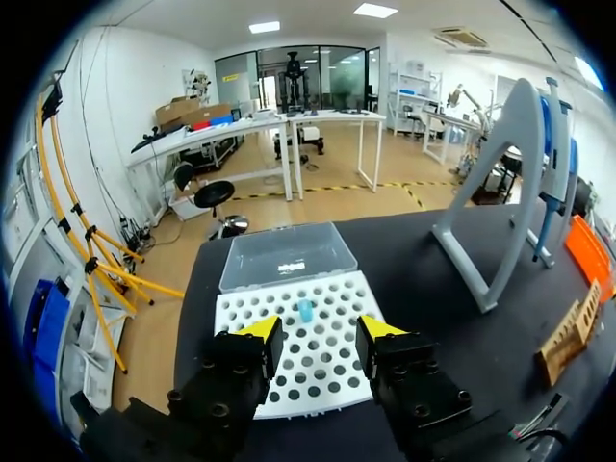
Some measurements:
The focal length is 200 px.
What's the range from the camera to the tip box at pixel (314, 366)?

4.6 inches

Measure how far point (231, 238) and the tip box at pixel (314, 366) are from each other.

10.0 inches

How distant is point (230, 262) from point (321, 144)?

111.6 inches

